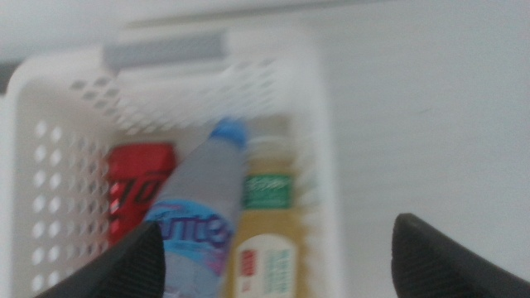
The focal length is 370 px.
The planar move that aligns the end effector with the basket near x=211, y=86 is 41mm left and 20mm up.
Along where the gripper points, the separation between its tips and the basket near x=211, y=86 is 156mm.
